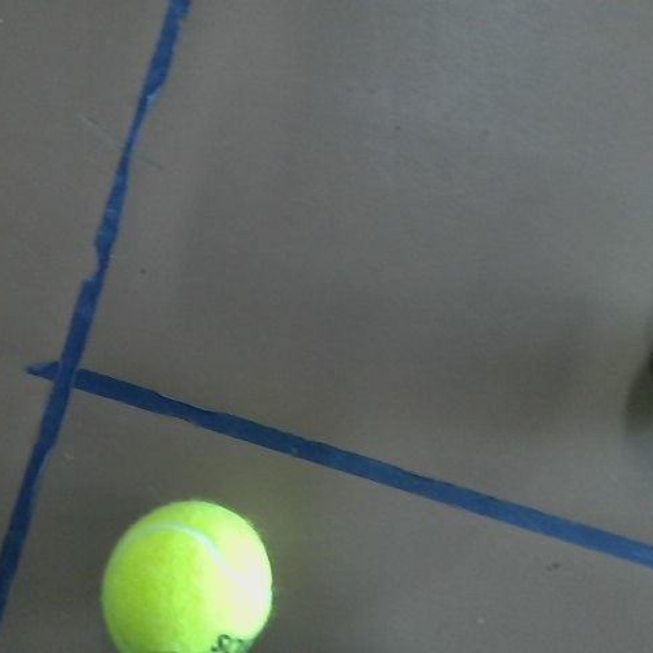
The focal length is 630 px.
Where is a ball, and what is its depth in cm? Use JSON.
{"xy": [187, 572], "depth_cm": 23.9}
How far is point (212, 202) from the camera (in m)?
0.300
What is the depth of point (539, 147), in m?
0.295
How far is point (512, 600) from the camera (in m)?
0.294
